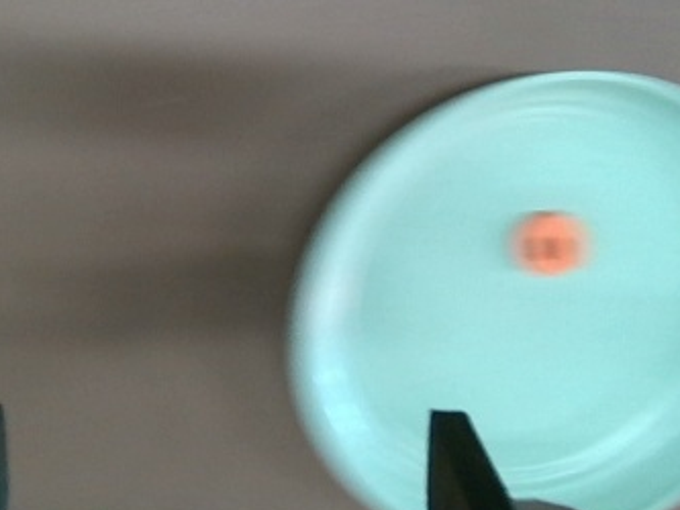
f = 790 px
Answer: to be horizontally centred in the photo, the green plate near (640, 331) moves left.
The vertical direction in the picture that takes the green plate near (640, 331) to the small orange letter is up.
